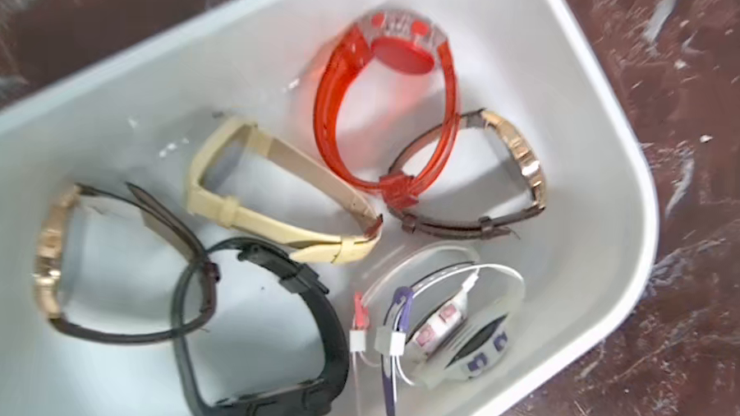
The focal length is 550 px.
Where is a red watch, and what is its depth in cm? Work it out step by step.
Pixel: (395, 37)
Edges: (347, 181), (435, 26)
Size in pixels = sqrt((435 - 347)^2 + (181 - 26)^2) = 178 px
Physical size: about 7.7 cm
Distance = focal length * physical size / size in pixels = 550 * 7.7 / 178 = 23.8 cm
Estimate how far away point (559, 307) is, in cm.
22.7
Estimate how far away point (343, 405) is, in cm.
23.2
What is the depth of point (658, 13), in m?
0.301
